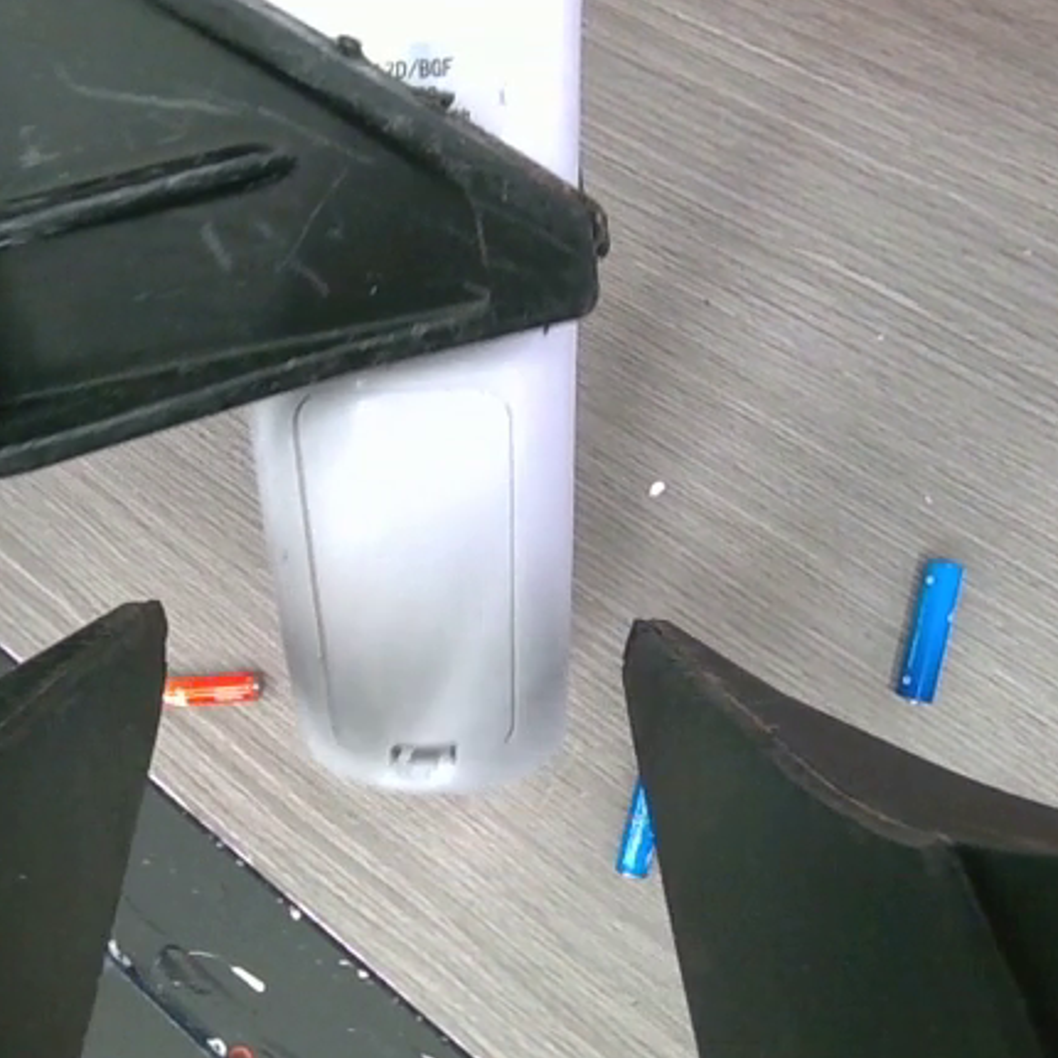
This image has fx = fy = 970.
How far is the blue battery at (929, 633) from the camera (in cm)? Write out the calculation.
Real size ≈ 4.4 cm
Edge pixels: (913, 702), (947, 558)
Size in pixels = √((947 − 913)² + (702 − 558)²) = 148 px
Depth = focal length × real size ÷ size in pixels = 970 × 4.4 ÷ 148 = 28.8 cm
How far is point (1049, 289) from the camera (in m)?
0.291
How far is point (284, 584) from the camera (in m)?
0.138
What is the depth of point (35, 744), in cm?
9.9
